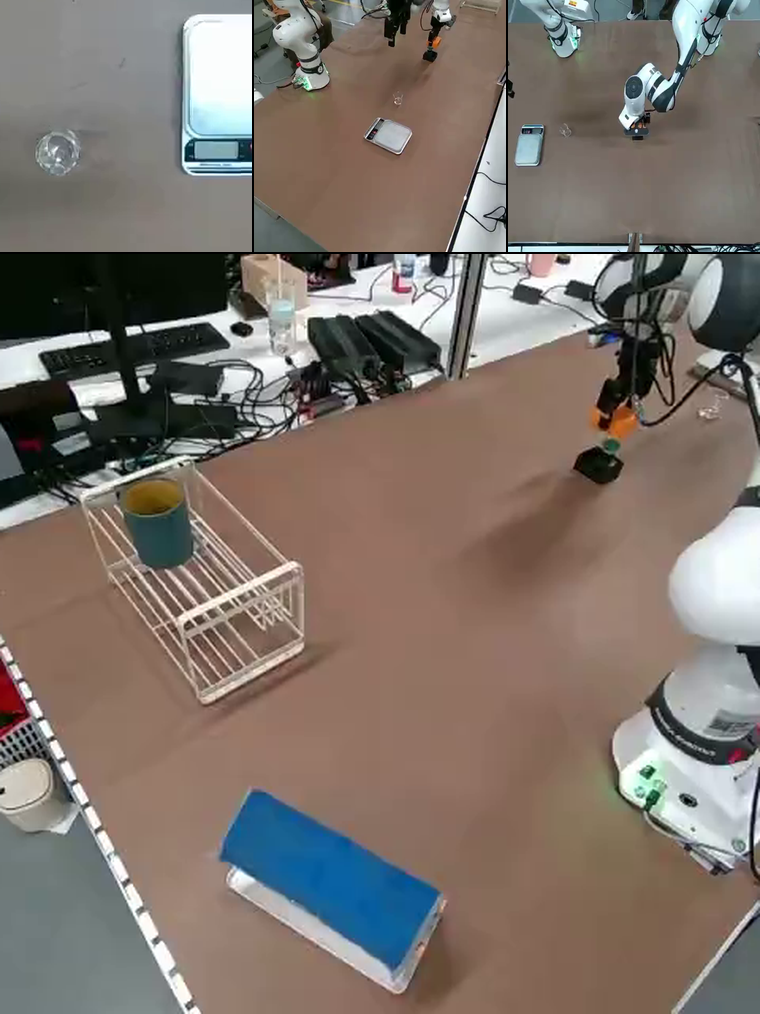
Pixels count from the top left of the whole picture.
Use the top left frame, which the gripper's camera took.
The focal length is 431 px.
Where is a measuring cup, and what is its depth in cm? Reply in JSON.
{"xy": [57, 152], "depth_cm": 56.9}
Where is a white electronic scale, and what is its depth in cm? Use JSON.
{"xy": [243, 80], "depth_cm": 52.5}
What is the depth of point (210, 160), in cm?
55.3
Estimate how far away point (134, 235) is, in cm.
58.3
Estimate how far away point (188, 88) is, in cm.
53.1
